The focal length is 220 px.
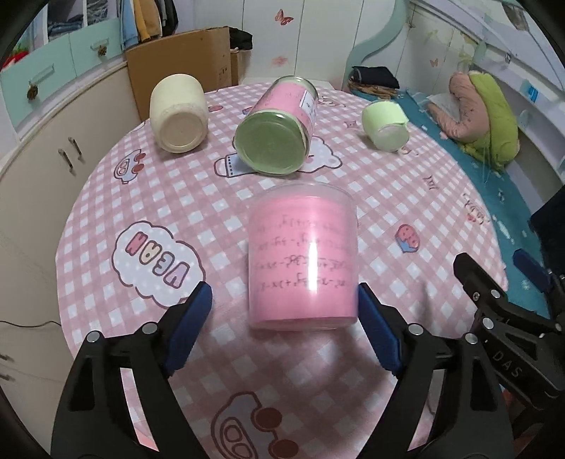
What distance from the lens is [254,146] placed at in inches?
7.19

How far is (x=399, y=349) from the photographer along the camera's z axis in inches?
2.49

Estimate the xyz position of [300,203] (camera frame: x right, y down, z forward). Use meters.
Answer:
(0.009, -0.012, 0.106)

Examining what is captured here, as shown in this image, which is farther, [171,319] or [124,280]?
[124,280]

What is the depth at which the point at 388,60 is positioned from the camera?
1120mm

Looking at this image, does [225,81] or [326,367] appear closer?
[326,367]

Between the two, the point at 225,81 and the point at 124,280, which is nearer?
the point at 124,280

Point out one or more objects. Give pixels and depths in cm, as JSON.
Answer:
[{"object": "table", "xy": [406, 218], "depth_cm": 18.7}, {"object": "pink cup", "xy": [302, 257], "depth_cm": 9.7}]

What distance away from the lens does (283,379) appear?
0.11 m

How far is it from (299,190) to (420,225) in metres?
0.15

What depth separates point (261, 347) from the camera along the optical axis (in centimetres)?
11.9

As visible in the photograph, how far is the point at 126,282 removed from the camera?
134mm

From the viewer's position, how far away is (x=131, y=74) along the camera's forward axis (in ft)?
2.06

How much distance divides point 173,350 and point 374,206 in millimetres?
193

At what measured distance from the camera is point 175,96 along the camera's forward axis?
0.18m

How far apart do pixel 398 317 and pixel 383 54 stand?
5.899ft

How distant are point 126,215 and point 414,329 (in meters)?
0.23

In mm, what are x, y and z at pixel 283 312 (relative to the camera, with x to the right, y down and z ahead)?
(0, 37, 90)
